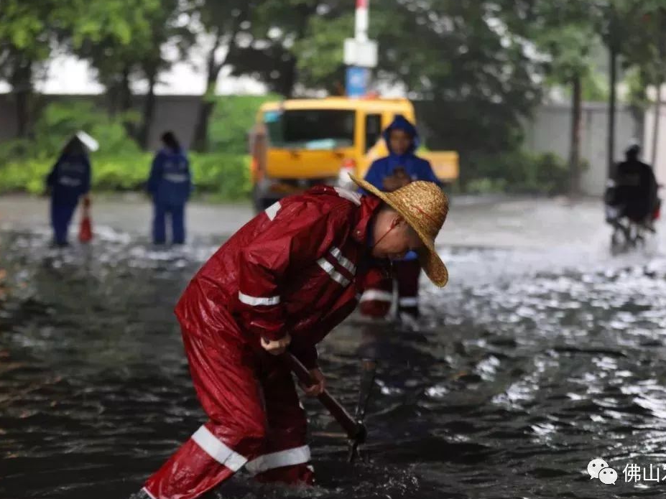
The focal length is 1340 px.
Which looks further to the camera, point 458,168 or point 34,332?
point 458,168

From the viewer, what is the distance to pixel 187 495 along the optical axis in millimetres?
5017

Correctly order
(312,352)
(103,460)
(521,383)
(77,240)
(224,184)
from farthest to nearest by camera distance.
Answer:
1. (224,184)
2. (77,240)
3. (521,383)
4. (103,460)
5. (312,352)

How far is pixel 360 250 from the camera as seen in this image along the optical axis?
5097 millimetres

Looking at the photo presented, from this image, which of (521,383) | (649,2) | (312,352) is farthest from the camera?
(649,2)

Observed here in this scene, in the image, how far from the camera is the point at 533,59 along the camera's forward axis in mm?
33109

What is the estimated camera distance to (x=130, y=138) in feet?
111

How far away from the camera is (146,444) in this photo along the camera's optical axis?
6980 millimetres

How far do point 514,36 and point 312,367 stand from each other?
26124mm

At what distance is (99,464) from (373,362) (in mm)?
1429

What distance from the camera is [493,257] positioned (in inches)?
706

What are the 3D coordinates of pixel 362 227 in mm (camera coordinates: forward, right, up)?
(5043, 111, 84)

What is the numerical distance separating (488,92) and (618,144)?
411 centimetres

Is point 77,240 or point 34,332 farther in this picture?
point 77,240

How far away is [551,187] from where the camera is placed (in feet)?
114

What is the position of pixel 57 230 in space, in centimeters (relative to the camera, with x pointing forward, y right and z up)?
(1822, -375, 25)

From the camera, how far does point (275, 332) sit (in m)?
4.88

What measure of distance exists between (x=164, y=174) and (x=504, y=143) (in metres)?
17.7

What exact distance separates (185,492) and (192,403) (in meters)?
3.03

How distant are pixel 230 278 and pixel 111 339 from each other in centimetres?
567

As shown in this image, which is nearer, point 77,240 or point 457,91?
point 77,240

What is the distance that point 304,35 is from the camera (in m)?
32.5

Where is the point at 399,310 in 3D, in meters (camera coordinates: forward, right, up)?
(11.35, 0.57, -0.52)
